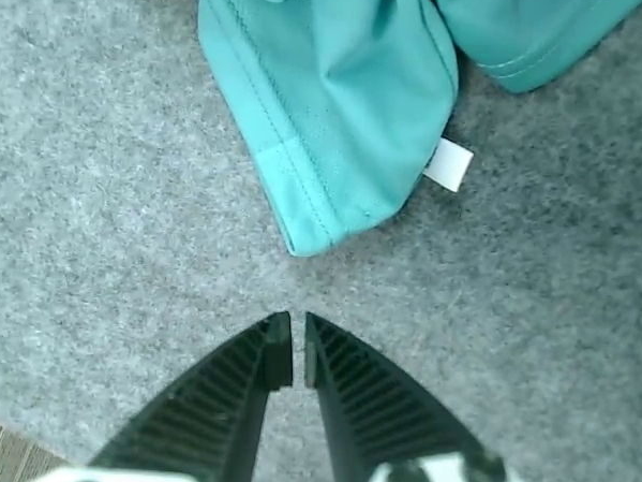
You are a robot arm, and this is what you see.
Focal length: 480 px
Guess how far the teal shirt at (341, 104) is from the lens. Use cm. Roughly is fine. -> 15 centimeters
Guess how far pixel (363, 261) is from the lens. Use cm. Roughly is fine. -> 18 centimeters
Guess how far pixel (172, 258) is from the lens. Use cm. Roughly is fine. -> 19 centimeters
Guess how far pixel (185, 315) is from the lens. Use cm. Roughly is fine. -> 19 centimeters
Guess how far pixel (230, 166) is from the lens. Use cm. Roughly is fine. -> 18 centimeters
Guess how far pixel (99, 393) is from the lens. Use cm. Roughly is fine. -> 21 centimeters
